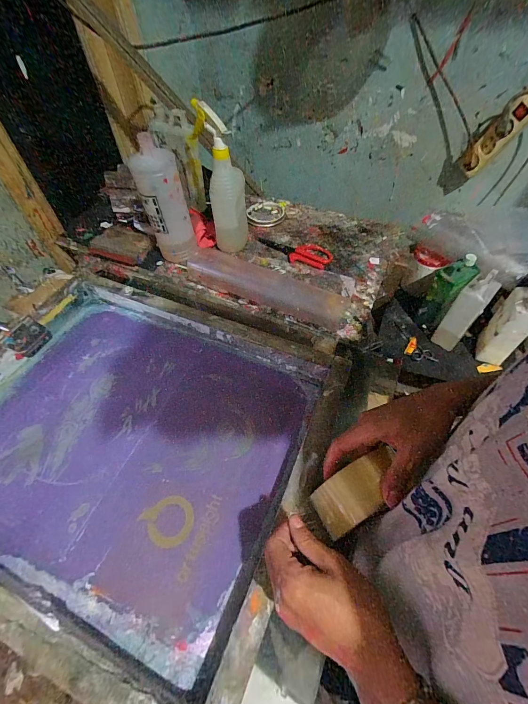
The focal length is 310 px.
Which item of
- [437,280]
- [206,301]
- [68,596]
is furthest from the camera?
[437,280]

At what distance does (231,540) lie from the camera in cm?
38.4

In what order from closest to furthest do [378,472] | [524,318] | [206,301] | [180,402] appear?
1. [378,472]
2. [180,402]
3. [206,301]
4. [524,318]

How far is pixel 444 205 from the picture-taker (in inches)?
38.26

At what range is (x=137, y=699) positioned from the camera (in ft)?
0.920

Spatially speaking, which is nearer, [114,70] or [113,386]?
[113,386]

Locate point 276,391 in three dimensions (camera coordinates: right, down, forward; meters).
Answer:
(0.021, 0.065, 0.512)

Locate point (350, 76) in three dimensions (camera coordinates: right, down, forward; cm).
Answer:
(22.8, -72.6, 82.1)

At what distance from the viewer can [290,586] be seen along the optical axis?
0.831 ft

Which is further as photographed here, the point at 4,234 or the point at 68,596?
the point at 4,234

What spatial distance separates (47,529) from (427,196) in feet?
3.962

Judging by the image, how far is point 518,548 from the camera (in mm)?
158

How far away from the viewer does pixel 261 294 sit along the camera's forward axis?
61.6 centimetres

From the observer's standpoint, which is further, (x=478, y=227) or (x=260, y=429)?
(x=478, y=227)

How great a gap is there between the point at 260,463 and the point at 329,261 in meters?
0.461

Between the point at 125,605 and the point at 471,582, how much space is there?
1.172ft

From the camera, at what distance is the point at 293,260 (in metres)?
0.693

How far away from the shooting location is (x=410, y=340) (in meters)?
0.900

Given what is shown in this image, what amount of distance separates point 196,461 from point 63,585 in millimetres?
196

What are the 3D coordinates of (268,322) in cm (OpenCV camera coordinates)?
(0.9, -5.8, 60.2)

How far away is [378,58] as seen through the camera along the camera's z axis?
781mm

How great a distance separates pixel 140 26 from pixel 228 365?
707 millimetres

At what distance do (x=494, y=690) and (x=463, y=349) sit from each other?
841 millimetres
